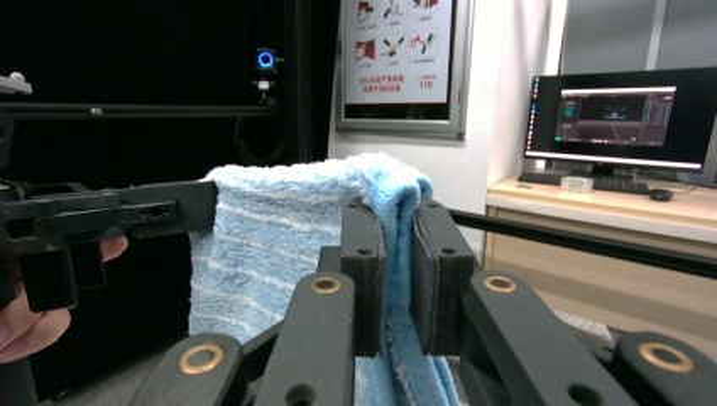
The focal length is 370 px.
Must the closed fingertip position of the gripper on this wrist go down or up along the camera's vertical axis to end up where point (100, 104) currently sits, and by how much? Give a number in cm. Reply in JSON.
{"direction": "up", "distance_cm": 29.4}

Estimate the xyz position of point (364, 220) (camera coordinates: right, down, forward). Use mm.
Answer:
(2, 5, 94)

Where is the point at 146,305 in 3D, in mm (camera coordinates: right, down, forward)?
(-834, 405, 1440)

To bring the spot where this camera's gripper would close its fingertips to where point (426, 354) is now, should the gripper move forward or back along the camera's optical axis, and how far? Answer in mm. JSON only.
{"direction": "back", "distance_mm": 31}

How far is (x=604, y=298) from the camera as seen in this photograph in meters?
1.230

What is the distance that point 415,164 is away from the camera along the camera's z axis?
154.3 cm

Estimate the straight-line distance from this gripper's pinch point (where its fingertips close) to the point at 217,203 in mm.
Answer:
104

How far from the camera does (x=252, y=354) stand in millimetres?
63

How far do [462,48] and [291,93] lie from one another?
26.44 inches

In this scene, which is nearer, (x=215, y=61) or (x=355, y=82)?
(x=215, y=61)

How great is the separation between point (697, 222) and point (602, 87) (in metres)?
0.662

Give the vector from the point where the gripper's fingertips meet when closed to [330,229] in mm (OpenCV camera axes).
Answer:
(-18, 3, 15)

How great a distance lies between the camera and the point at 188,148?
1.325 metres

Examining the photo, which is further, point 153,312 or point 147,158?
point 153,312

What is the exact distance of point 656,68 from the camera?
1.502 meters

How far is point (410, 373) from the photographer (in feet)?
0.302

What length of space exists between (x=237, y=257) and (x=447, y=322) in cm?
11.7

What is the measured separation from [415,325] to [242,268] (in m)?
0.103

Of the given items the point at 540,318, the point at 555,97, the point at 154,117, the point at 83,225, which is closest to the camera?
the point at 540,318

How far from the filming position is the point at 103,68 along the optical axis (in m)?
1.053

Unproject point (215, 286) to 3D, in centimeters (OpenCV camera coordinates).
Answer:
(-6.8, 4.1, 17.7)

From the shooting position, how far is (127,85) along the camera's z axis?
1.106 metres

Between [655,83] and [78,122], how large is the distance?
1.931m

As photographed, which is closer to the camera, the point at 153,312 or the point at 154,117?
the point at 154,117

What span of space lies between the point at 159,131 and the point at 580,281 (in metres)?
1.532

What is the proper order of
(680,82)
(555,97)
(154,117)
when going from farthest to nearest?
(555,97)
(680,82)
(154,117)

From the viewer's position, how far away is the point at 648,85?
1353mm
